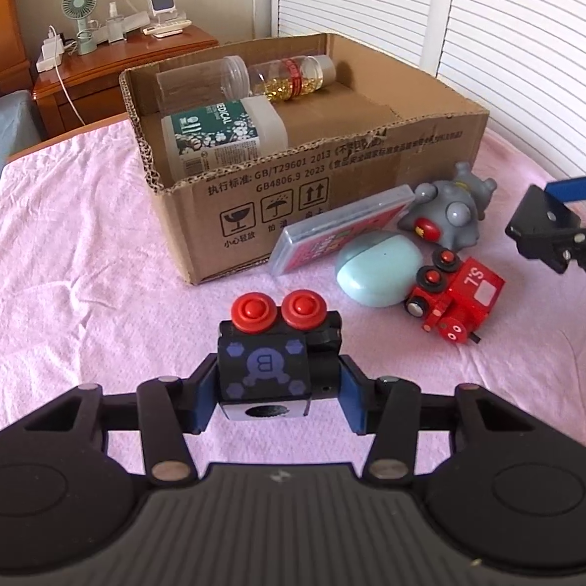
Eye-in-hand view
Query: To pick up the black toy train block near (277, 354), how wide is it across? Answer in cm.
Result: 4.6 cm.
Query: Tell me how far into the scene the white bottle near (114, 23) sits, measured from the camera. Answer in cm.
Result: 79.4 cm.
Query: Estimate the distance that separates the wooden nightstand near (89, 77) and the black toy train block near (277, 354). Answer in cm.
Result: 86.7 cm.
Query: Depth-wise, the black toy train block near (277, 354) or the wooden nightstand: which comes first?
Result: The black toy train block.
